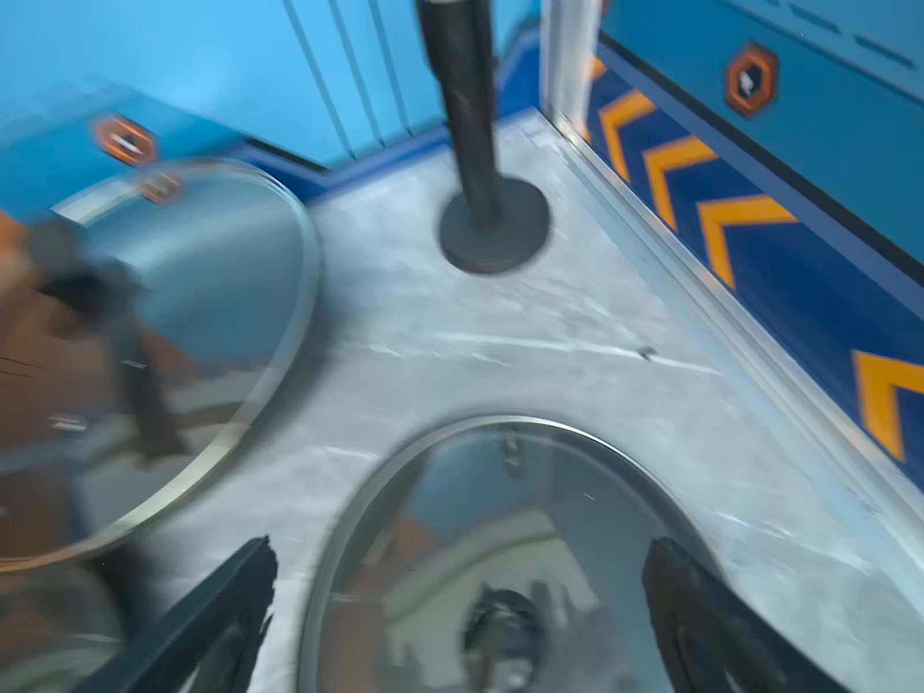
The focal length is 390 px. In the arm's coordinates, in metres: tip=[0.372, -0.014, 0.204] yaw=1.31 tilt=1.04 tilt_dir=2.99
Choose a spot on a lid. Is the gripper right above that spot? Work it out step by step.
Lid: pixel (477, 583)
Where the gripper would land: (512, 587)
Offset right in the image: about -0.022 m
Offset up in the image: about 0.002 m
Image right, in the arm's axes = (cos(yaw), sin(yaw)) = (cos(1.31), sin(1.31)) = (0.258, 0.966)
Image up, in the arm's axes = (-sin(yaw), cos(yaw)) = (-0.966, 0.258)
Move = offset right * image right + offset up * image up = -0.022 * (0.258, 0.966) + 0.002 * (-0.966, 0.258) = (-0.008, -0.021) m
Target = tip + move = (0.372, -0.014) + (-0.008, -0.021) = (0.364, -0.035) m
Distance to move = sqrt((-0.008)^2 + (-0.021)^2) = 0.022 m
Lined up (within 0.02 m)? 0.022 >= 0.02, so no
